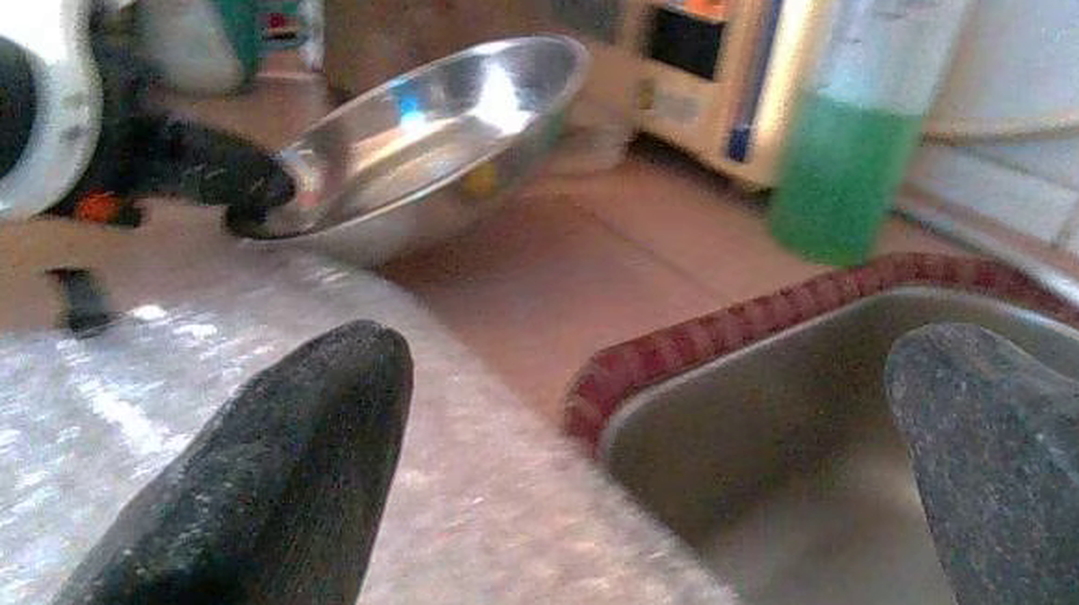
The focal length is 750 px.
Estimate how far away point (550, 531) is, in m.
0.18
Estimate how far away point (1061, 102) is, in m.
0.44
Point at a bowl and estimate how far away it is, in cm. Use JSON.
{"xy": [418, 140], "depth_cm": 35.7}
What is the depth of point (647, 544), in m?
0.18
